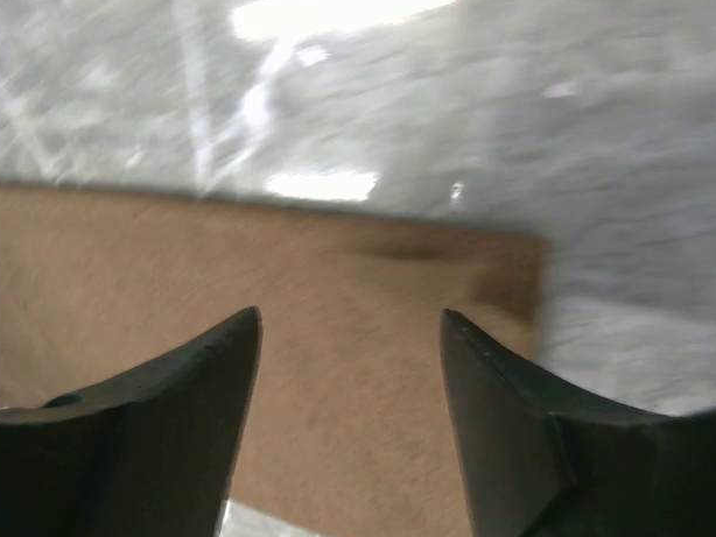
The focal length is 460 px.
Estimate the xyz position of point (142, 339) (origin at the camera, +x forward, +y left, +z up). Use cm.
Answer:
(27.9, 13.0, -4.3)

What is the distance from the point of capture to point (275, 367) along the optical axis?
0.24 metres

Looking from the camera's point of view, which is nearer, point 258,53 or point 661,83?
point 661,83

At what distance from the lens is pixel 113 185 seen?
0.720 feet

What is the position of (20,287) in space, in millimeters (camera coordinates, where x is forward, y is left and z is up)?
(316, 232, -13)

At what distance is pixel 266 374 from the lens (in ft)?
0.80

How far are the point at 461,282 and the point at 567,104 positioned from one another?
0.225 feet

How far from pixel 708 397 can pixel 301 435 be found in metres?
0.19

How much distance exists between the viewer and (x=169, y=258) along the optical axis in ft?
0.75

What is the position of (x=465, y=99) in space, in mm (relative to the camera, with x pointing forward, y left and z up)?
(133, -31, 49)

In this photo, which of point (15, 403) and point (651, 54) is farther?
point (15, 403)

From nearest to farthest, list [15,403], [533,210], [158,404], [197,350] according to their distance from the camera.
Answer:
[158,404]
[197,350]
[533,210]
[15,403]

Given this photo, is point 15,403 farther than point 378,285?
Yes

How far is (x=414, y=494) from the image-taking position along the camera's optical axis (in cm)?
24.4

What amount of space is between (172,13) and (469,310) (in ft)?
0.49

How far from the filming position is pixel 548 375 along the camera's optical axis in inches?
3.56

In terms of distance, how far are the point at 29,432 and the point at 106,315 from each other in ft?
0.86

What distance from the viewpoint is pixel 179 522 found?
0.295 ft

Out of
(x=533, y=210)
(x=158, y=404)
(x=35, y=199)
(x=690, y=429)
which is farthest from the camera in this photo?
(x=35, y=199)

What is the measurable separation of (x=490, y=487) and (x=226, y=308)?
0.17 m

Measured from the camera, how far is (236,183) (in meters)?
0.19

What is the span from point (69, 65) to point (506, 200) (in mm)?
187

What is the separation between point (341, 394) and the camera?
227 millimetres
